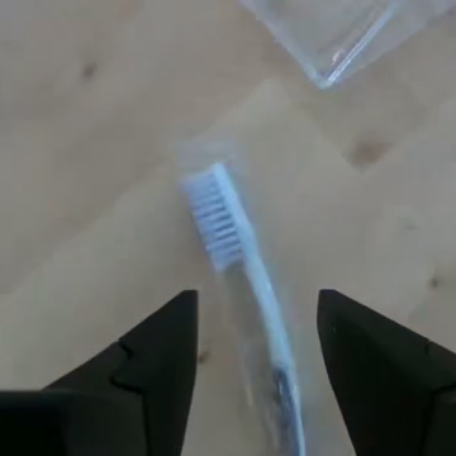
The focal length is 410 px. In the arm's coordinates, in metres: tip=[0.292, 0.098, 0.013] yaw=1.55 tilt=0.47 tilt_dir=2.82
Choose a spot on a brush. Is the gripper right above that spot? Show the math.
Brush: at (219, 214)
Going straight down, the gripper lands at: (237, 298)
Error right in the picture ≈ -0.007 m
Error up in the picture ≈ 0.028 m
Picture right, in the arm's axes = (cos(yaw), sin(yaw)) = (cos(1.55), sin(1.55)) = (0.021, 1.000)
Picture up, in the arm's axes = (-sin(yaw), cos(yaw)) = (-1.000, 0.021)
Move = error right · picture right + error up · picture up = -0.007 · (0.021, 1.000) + 0.028 · (-1.000, 0.021) = (-0.028, -0.006) m
Target = tip + move = (0.292, 0.098) + (-0.028, -0.006) = (0.264, 0.092) m
Distance to move = √((-0.028)² + (-0.006)²) = 0.029 m
Lined up (within 0.02 m)? 0.029 ≥ 0.02, so no
